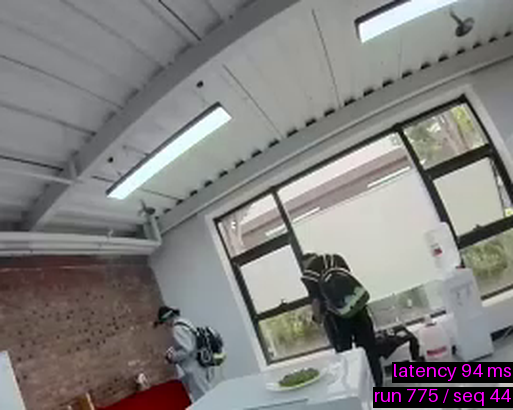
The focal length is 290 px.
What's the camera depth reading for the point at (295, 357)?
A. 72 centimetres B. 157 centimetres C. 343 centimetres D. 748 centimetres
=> C. 343 centimetres
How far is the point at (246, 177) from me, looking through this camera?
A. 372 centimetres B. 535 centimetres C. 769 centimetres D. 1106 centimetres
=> A. 372 centimetres
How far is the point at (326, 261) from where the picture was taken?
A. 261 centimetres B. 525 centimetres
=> A. 261 centimetres
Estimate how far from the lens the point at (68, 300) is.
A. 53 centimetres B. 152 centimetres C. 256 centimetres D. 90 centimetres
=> C. 256 centimetres
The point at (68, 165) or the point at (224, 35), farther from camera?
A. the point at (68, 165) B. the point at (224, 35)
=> A. the point at (68, 165)
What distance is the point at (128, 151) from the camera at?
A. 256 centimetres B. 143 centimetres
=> A. 256 centimetres
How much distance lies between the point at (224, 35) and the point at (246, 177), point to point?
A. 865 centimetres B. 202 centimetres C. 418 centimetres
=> B. 202 centimetres
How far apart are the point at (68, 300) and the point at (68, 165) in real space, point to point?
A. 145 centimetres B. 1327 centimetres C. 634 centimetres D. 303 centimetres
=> A. 145 centimetres
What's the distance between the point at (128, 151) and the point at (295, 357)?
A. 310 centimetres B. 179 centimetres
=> A. 310 centimetres
